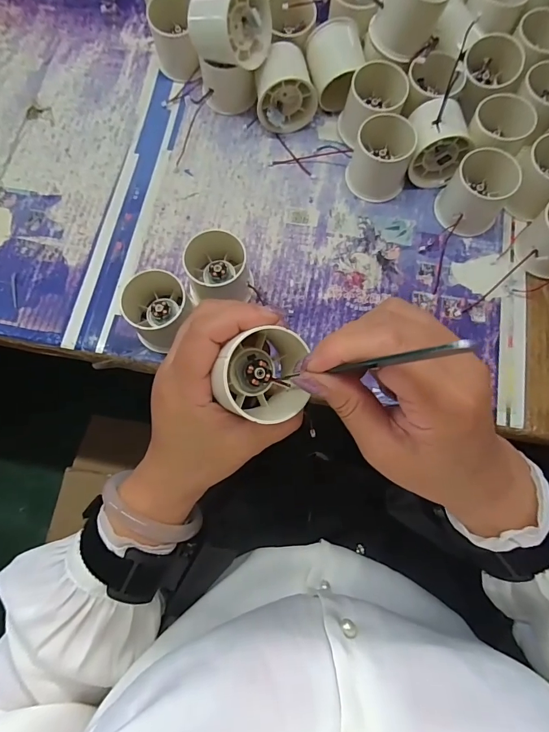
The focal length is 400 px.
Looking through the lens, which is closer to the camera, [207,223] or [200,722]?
[200,722]

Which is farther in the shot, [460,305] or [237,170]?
[237,170]

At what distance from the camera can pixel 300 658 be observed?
207mm

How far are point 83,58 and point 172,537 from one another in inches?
19.60

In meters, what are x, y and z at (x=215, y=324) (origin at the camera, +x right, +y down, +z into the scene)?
(-0.030, -0.021, 0.202)

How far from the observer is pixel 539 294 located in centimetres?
35.5

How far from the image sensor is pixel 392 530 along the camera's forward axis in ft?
1.066

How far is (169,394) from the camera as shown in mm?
222

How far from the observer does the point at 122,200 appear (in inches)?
15.25

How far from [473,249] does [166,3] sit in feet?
1.206

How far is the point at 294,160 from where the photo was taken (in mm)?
397

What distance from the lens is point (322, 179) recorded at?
38.9 centimetres

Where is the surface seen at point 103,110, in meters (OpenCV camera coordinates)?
(-0.178, -0.266, 0.416)

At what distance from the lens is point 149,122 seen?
1.345 ft

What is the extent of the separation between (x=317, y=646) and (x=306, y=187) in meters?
0.368

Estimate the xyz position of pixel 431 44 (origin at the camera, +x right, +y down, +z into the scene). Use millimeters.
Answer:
(146, -300, 373)

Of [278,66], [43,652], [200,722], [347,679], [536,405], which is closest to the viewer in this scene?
[200,722]

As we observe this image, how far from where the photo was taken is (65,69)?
16.90 inches

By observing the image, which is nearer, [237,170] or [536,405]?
[536,405]

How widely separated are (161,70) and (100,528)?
44.7cm

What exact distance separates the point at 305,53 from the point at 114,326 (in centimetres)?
31.7

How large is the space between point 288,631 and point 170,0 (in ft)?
1.725

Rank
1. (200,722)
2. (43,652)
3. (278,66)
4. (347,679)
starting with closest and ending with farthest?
(200,722), (347,679), (43,652), (278,66)
